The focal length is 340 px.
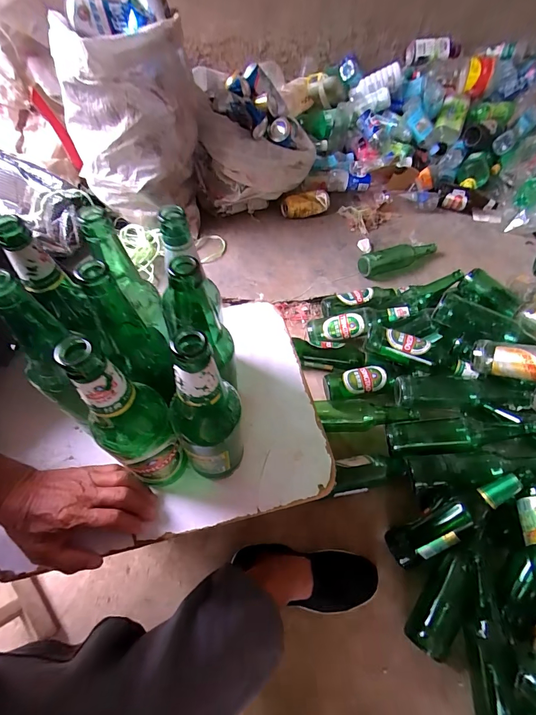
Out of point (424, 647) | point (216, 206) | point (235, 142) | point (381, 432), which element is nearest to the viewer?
point (424, 647)

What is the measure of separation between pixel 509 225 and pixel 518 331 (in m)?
0.632

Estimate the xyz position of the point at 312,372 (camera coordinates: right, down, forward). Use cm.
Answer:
(10.9, 3.8, 84.9)

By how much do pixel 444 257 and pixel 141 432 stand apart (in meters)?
1.069

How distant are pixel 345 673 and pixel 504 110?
5.442 feet

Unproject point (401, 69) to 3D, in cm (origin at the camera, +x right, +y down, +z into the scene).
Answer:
(47.1, -101.9, 121.5)

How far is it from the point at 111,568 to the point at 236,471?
0.365m

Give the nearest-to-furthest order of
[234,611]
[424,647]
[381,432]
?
[234,611]
[424,647]
[381,432]

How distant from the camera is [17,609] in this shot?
21.58 inches

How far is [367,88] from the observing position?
118.2 centimetres

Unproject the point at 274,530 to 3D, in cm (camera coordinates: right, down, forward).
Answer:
(1.3, 33.1, 65.9)

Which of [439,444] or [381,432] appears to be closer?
[439,444]

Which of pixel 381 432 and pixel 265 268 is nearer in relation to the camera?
pixel 381 432

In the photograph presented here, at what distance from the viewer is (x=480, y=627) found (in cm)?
51.1

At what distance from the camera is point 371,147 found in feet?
3.919

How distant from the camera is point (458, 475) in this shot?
613mm

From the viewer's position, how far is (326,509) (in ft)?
2.233

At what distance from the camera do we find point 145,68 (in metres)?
0.701

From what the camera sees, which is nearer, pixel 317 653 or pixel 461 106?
pixel 317 653

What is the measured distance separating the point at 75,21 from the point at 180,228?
2.371 feet

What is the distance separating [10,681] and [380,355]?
0.750 m

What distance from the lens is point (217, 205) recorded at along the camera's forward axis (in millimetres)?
1073

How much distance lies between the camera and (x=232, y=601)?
1.432 feet
